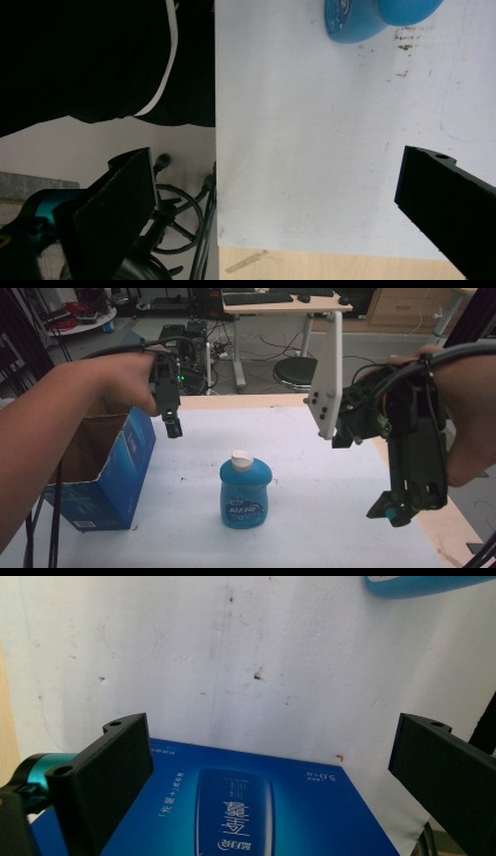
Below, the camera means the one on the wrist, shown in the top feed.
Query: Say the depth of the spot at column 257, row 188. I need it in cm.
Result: 37.8
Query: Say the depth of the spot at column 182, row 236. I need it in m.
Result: 1.173
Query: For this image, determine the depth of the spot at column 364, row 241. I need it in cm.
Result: 39.2
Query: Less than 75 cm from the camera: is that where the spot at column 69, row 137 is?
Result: no
